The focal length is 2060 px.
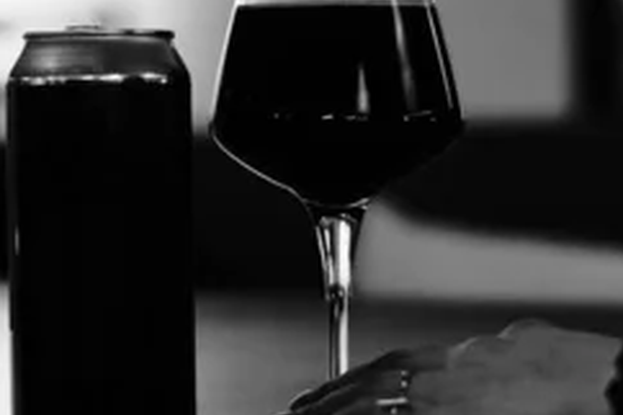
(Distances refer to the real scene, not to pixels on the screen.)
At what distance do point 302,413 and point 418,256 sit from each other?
1.79m

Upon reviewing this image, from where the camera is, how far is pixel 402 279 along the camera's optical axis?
2.73 meters

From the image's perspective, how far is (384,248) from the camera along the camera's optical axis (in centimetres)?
274

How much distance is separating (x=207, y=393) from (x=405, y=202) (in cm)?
155

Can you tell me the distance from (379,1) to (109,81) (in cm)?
14

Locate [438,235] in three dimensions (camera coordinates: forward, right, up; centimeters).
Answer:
(266, 16, -4)

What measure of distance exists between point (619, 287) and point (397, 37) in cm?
151

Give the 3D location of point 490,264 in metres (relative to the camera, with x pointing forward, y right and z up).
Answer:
(2.60, 0.23, -0.07)

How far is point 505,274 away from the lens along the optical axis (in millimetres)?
2609

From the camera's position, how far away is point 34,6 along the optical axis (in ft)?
14.3

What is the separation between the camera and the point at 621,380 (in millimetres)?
812

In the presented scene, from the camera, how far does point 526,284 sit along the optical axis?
2.59 metres

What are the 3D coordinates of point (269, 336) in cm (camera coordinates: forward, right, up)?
(144, -3, -9)

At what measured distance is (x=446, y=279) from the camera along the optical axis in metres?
2.67

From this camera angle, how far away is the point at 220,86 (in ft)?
3.25

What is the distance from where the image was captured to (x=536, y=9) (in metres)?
3.87

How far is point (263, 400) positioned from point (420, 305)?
564mm
